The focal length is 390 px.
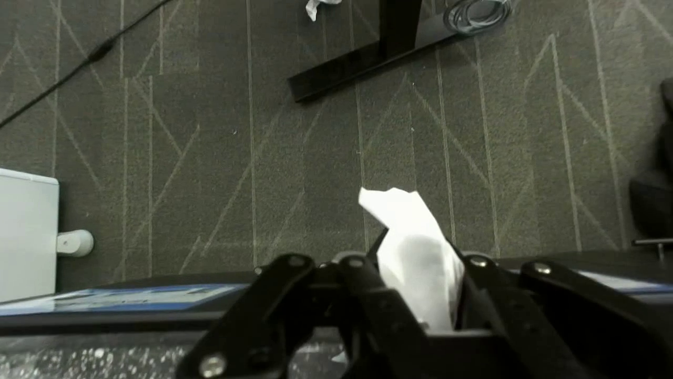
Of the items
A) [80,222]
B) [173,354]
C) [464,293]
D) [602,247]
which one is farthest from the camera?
[80,222]

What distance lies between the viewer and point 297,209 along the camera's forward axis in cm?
106.2

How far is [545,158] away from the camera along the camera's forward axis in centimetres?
100.6

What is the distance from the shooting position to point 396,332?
0.287 ft

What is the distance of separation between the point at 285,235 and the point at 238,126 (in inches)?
13.47

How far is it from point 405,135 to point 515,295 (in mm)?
980

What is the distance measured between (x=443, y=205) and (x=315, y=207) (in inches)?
13.48

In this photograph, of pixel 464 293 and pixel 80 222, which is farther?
pixel 80 222

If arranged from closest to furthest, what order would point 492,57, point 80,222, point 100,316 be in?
1. point 100,316
2. point 492,57
3. point 80,222

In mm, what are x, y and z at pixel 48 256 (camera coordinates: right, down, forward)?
(-793, 176, 1055)

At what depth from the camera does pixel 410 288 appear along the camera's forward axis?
11.9cm

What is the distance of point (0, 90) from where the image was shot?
122.0cm

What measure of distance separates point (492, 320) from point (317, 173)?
972mm

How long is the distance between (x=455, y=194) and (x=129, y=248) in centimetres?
92.6

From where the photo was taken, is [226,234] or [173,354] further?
[226,234]

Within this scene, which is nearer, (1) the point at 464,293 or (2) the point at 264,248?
(1) the point at 464,293

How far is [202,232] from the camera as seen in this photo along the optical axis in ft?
3.56

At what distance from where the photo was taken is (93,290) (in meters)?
0.63

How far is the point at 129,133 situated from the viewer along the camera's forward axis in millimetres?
1150

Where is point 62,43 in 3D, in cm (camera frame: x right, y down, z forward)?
(-86.6, -46.5, 121.4)

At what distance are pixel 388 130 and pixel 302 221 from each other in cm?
34.6

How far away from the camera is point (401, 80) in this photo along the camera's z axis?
1074 mm

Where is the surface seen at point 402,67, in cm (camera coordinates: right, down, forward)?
(18.0, -34.7, 107.8)
